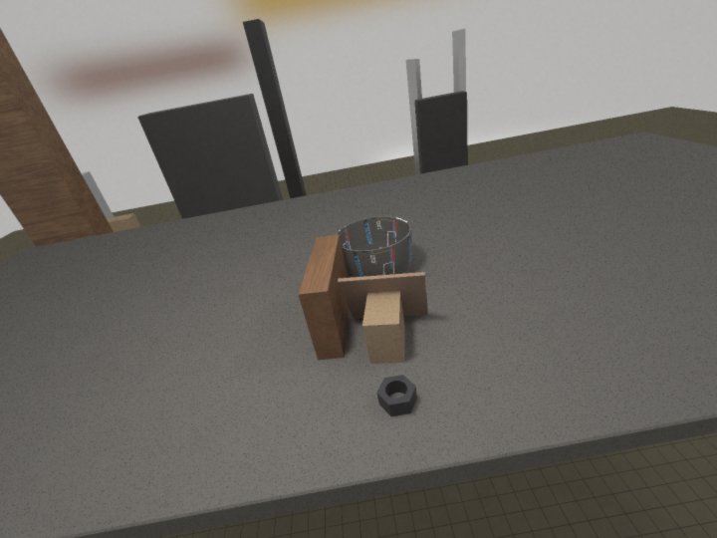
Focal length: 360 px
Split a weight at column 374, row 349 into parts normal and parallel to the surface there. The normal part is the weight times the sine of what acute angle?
Around 0 deg.

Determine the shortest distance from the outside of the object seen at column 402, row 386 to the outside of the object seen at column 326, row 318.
Around 81 mm.

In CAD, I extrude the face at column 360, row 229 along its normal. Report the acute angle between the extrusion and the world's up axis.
Around 88 deg.

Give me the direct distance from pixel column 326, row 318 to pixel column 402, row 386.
Around 123 mm.

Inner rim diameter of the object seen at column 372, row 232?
Around 128 mm.

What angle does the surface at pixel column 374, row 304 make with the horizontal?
Around 0 deg.

